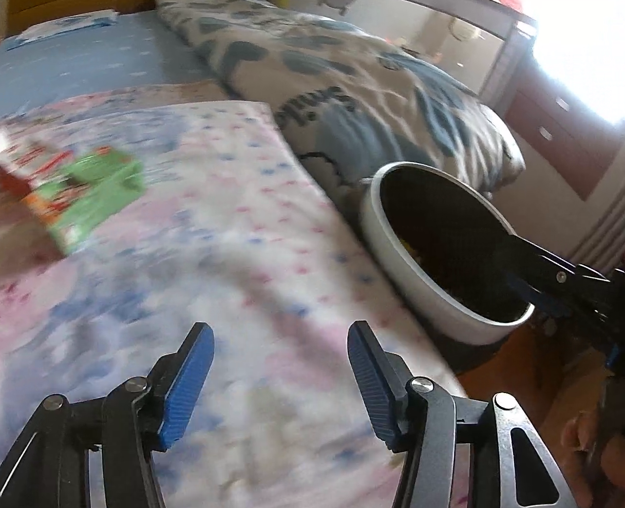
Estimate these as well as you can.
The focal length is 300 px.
I want to know how far the folded blue-and-white quilt @ (x=341, y=78) is from the camera.
=> around 45.4cm
I want to know how far the white-rimmed bin @ (x=395, y=243) is from the camera.
=> around 21.1cm
I want to know how far the flowered bed cover @ (x=205, y=243) is from the camera.
=> around 18.9cm
I want to know how far point (x=227, y=444) is from the camera.
=> around 11.8cm
I want to know how far point (x=114, y=222) is from the camera.
=> around 17.9cm
I want to know how far the green carton @ (x=93, y=195) is from the camera.
=> around 15.4cm
